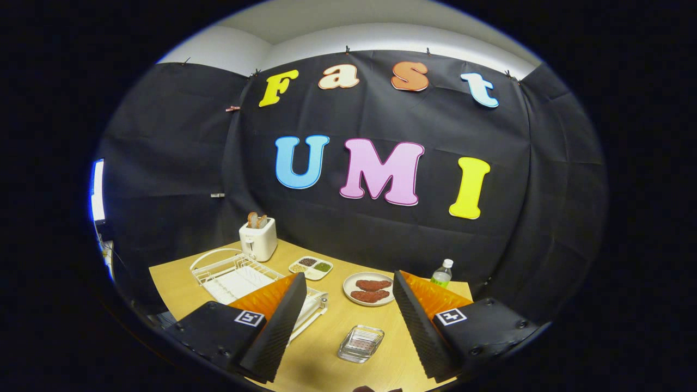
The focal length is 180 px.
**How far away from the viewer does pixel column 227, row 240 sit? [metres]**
0.964 metres.

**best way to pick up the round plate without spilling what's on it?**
Grip the rim, keep it level

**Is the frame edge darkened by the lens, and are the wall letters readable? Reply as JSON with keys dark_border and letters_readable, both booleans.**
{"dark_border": true, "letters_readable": true}

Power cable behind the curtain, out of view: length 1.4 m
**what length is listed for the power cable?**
1.4 m

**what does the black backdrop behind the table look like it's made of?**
Fabric or similar sheeting

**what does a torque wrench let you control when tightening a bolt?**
The tightening torque applied

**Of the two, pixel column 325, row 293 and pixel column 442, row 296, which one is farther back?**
Pixel column 325, row 293.

